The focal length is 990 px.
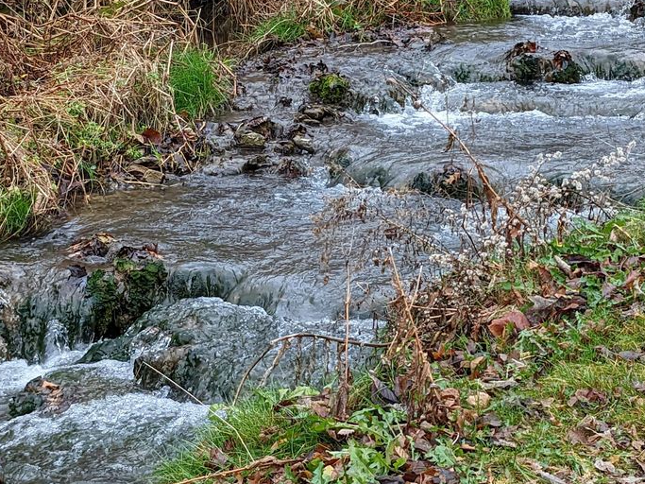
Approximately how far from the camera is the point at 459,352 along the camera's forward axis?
16.5 ft

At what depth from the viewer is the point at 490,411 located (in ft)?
14.7

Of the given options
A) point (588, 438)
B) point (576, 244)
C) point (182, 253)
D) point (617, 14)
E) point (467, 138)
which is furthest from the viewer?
point (617, 14)

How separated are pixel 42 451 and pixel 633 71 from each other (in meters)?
7.16

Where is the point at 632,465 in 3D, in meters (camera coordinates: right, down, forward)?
(1.29, 0.93, 4.08)

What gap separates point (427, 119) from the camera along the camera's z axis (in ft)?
31.1

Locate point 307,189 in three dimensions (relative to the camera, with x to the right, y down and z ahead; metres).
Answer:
(-0.12, -0.43, 8.15)

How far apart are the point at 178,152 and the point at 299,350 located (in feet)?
11.9

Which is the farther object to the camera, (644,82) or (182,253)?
(644,82)

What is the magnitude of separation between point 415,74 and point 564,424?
247 inches

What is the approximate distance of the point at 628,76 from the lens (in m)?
9.99

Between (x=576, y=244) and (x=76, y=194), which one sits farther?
(x=76, y=194)

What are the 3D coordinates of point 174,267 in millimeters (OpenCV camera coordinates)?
(-1024, 170, 6990)

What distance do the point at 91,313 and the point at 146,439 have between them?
1.57 meters

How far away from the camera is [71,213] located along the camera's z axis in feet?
25.6

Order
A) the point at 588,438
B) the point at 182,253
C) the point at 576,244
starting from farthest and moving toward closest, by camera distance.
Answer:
the point at 182,253, the point at 576,244, the point at 588,438

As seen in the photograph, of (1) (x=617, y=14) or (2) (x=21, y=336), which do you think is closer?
(2) (x=21, y=336)

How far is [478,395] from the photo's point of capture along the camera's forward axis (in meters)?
4.57

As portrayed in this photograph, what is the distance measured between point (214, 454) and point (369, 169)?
4.12 meters

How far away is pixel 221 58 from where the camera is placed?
1046 centimetres

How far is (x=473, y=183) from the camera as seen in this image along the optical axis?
25.1 feet

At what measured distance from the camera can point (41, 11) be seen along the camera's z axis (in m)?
9.62

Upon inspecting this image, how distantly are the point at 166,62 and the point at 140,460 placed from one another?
4980 mm
